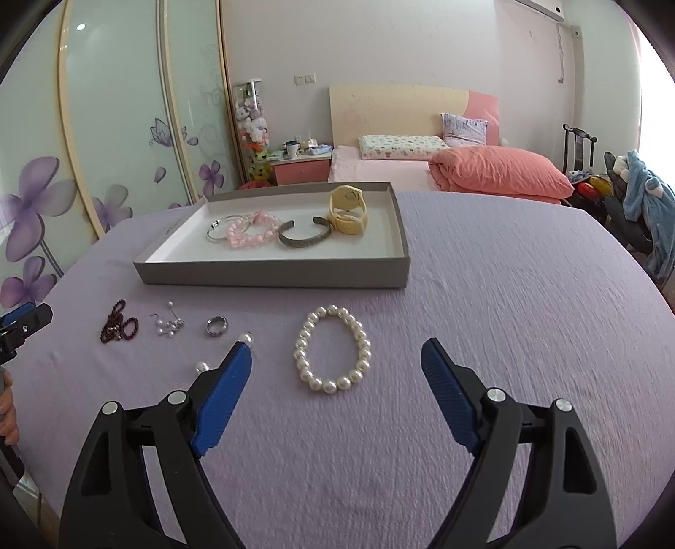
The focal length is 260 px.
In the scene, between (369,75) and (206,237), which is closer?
(206,237)

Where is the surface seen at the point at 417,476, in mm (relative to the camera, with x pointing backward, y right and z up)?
(-112, 47, -117)

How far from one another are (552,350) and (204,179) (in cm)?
199.0

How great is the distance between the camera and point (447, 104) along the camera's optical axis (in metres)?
1.688

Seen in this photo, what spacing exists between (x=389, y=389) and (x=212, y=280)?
20.4 centimetres

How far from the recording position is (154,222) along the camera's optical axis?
447mm

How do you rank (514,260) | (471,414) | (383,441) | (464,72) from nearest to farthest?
(471,414) < (383,441) < (514,260) < (464,72)

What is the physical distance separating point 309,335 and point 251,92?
218.5 centimetres

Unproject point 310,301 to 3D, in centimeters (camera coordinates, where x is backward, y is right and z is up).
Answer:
(-23.5, -2.4, -2.4)

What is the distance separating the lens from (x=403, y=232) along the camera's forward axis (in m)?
0.259

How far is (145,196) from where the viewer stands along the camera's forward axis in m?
1.073

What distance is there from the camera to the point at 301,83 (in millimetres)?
1730

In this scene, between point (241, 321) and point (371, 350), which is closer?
point (371, 350)

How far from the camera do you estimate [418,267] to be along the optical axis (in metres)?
0.262

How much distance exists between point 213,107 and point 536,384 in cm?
230.5

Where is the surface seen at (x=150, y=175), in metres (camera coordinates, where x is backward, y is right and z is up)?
(-1.085, -1.026, 0.541)

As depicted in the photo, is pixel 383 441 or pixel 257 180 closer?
pixel 383 441

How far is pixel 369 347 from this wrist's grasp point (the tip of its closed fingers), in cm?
6.5

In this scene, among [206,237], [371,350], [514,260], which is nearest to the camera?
[371,350]

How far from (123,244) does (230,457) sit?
0.480 metres

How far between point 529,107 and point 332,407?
2881 mm

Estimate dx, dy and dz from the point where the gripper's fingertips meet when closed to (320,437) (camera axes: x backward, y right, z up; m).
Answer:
(-0.009, -0.011, -0.065)

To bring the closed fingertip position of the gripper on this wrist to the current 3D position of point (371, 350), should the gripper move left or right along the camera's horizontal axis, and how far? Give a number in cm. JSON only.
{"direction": "right", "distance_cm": 2.5}

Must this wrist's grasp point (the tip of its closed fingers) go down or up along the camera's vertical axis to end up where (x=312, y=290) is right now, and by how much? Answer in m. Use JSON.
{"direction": "up", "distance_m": 0.021}

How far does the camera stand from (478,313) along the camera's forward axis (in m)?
0.205

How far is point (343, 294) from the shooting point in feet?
0.786

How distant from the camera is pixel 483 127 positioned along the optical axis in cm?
167.9
